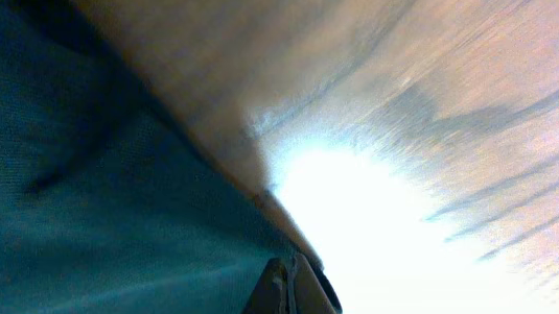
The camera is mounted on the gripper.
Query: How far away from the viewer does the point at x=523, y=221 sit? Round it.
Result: I'd estimate 13 cm.
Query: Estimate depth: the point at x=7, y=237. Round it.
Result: Around 11 cm.
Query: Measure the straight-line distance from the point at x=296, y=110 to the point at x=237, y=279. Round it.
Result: It comes to 7 cm.
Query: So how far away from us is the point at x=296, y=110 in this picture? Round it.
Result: Approximately 10 cm.
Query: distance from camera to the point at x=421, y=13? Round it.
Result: Maybe 10 cm.
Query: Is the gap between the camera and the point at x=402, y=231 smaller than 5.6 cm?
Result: nope
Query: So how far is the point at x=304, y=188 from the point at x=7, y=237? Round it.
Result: Somewhere around 9 cm.
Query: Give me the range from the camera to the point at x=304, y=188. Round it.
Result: It's 11 cm away.
